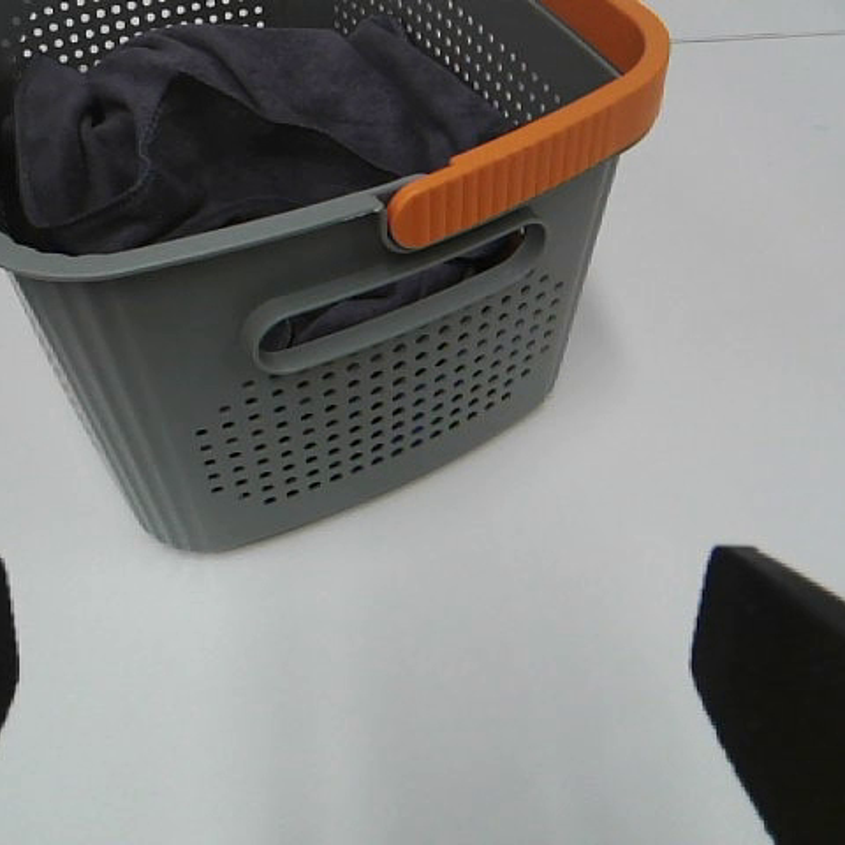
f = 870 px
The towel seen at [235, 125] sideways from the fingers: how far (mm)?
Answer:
Something like 55 mm left.
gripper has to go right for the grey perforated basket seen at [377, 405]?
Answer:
yes
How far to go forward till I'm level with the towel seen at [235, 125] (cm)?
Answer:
Close to 34.7 cm.
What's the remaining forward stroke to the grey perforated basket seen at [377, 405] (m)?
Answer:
Roughly 0.231 m.
